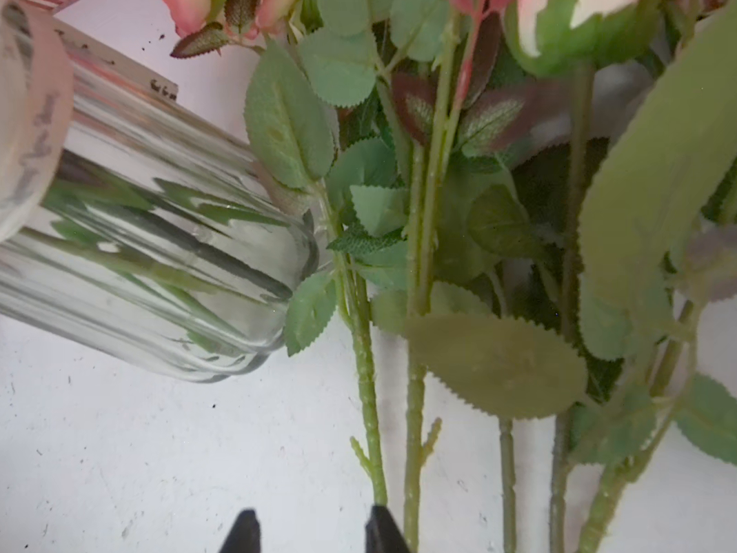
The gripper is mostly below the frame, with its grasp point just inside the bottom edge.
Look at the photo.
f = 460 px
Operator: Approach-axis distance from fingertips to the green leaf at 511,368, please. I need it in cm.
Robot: Approx. 4.8cm
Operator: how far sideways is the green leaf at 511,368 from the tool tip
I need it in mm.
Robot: Right 57mm
